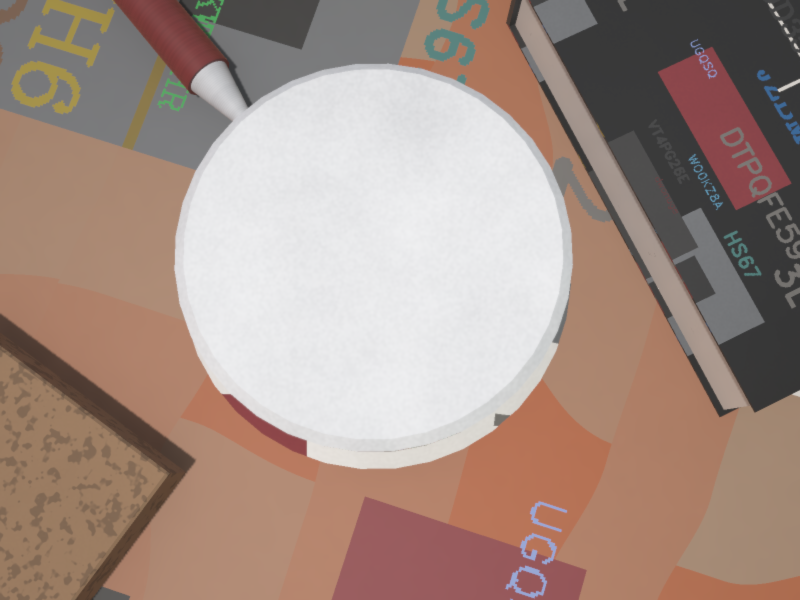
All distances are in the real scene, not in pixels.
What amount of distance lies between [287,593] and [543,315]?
15.1 cm

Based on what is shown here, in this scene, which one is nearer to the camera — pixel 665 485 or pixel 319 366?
pixel 319 366

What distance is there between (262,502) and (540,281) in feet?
0.481

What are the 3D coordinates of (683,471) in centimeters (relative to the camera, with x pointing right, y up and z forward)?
(8.5, -5.1, 27.0)

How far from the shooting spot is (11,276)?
0.281 meters

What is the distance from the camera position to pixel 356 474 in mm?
270

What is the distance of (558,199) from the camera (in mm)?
157

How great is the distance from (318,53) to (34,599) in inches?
7.24

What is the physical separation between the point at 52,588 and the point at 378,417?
14.3 cm

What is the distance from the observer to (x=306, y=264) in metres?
0.154

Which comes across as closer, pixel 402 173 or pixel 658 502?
pixel 402 173

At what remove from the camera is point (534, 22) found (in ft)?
0.908

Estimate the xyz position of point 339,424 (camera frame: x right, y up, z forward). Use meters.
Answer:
(-0.010, -0.021, 0.150)

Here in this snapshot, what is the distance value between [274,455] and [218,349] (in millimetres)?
126

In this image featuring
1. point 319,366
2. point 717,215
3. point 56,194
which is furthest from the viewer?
point 56,194

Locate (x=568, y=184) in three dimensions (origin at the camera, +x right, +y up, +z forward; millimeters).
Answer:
(54, 37, 286)

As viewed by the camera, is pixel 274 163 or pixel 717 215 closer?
pixel 274 163

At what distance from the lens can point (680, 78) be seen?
262 mm

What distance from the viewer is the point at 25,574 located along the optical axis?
0.245m

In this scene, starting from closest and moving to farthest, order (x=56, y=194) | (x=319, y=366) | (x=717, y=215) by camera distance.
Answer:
(x=319, y=366) → (x=717, y=215) → (x=56, y=194)

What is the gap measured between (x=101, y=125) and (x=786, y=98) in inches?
8.27

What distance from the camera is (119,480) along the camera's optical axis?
0.817 ft

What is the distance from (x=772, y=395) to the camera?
24.6 cm
